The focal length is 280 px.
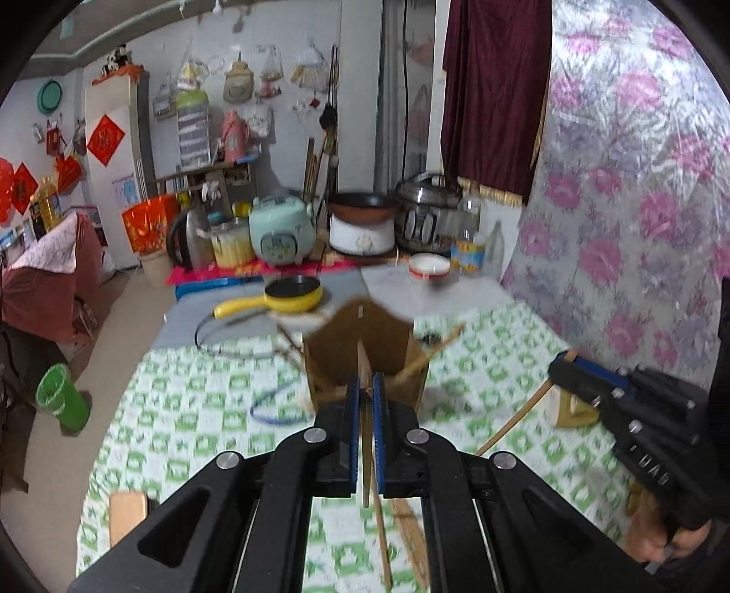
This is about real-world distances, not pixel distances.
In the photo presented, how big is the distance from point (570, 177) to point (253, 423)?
832mm

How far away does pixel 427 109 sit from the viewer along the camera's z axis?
1.919 m

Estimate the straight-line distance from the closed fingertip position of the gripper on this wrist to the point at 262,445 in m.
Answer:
0.316

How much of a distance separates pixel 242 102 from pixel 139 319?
1.768 metres

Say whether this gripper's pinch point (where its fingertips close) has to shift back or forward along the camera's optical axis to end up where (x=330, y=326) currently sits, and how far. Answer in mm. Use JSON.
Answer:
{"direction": "forward", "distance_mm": 205}

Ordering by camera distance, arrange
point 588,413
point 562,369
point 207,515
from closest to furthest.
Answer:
point 207,515 → point 562,369 → point 588,413

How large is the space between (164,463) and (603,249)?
0.937 meters

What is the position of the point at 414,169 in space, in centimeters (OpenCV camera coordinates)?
(42.7, -124.3, 222.6)

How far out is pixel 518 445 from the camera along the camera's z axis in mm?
344

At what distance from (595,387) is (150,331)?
175.9cm

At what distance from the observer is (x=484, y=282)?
0.814m

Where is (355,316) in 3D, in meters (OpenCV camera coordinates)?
(-0.013, 0.007, 0.338)

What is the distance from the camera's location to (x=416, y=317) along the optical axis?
26.10 inches

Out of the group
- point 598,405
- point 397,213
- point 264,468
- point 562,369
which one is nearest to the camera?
point 264,468

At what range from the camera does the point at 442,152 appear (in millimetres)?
963

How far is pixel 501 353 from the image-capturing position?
0.526 meters

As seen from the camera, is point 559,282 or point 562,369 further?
point 559,282

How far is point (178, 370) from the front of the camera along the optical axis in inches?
18.79

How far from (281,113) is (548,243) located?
7.085 feet

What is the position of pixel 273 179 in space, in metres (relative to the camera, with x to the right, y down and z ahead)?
(-0.794, -1.119, 2.109)

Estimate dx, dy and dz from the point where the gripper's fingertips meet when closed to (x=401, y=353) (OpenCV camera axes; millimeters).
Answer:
(49, 24, 252)

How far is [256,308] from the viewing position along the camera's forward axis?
2.283 feet

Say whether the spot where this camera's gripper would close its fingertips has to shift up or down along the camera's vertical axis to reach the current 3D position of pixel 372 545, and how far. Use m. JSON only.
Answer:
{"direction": "down", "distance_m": 0.238}

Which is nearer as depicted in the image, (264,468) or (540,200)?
(264,468)

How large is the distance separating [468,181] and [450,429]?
908 mm

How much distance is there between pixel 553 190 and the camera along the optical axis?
54.5 cm

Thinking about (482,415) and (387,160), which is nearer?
(482,415)
